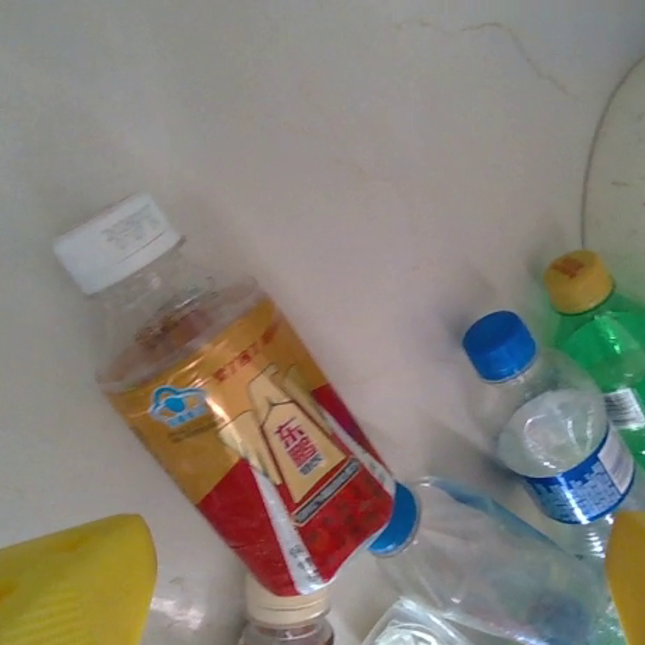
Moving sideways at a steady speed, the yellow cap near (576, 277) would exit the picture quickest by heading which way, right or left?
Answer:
Right
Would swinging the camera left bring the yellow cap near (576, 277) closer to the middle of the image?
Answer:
No
